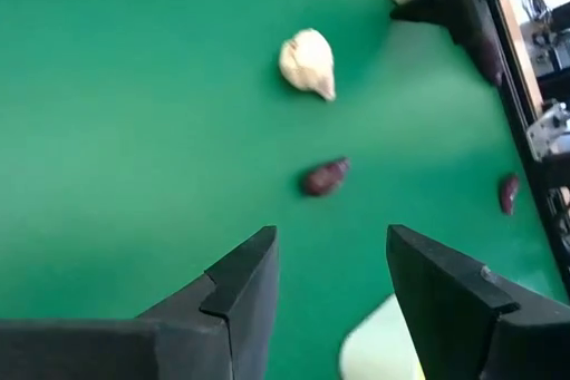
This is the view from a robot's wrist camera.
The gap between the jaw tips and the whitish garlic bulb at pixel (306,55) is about 21.1cm.
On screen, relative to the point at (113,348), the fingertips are higher.
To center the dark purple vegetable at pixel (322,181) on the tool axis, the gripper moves 1.0cm right and 4.2cm down.
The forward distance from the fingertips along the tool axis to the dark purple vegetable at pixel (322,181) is 17.7cm.
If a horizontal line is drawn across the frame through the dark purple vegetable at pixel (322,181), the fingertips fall below it.
